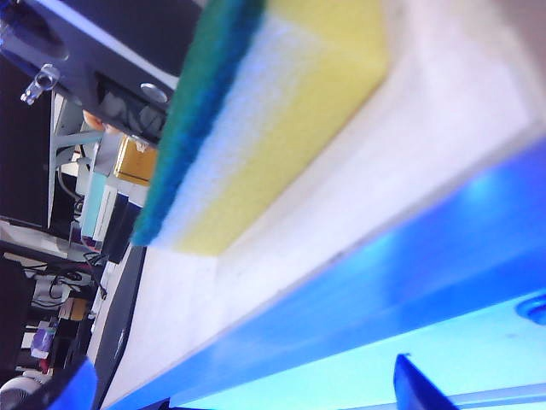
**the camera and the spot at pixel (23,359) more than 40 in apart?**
Yes

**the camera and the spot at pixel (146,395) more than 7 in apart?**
Yes

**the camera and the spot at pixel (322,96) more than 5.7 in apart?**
No

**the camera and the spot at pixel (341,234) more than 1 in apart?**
Yes

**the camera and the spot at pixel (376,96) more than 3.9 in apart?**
No

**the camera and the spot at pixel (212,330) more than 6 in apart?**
No

